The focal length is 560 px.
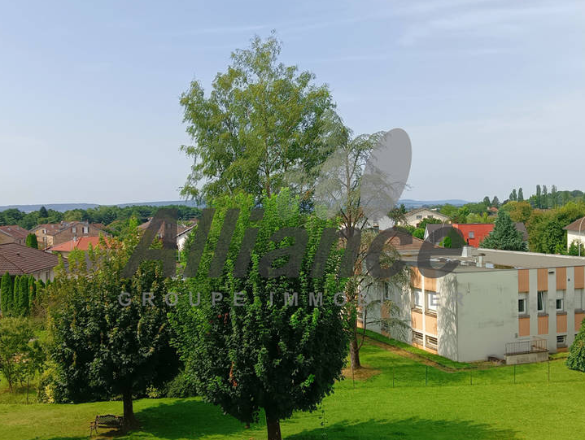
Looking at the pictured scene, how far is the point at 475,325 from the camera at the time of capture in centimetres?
3547

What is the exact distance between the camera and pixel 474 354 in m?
35.4

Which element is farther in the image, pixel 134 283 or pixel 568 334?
pixel 568 334

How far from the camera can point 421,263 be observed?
3857cm

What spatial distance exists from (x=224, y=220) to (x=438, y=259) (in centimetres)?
2816

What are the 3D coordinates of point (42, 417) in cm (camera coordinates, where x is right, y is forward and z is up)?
(-1040, 2319, -823)

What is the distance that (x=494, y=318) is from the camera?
1417 inches

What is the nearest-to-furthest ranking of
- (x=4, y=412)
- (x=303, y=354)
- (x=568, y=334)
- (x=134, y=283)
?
(x=303, y=354), (x=134, y=283), (x=4, y=412), (x=568, y=334)

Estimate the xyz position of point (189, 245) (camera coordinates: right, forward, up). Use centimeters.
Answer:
(-332, 1787, -81)

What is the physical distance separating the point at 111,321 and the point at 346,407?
35.8ft

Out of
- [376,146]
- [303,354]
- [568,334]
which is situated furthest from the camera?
[568,334]

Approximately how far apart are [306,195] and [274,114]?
7.57m

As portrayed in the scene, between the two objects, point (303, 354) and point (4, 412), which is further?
point (4, 412)

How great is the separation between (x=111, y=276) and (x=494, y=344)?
25.9 meters

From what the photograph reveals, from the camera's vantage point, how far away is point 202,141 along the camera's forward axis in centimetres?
3971

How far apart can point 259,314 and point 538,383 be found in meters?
19.7

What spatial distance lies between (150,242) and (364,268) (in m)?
16.3

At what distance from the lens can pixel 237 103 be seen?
3898 cm

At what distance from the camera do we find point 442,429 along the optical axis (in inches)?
813

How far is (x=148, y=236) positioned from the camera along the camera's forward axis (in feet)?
71.6

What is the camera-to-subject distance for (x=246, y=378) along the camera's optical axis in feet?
50.8

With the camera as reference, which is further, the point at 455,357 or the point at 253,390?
the point at 455,357

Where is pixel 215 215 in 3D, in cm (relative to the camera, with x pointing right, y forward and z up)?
(-238, 1710, 13)
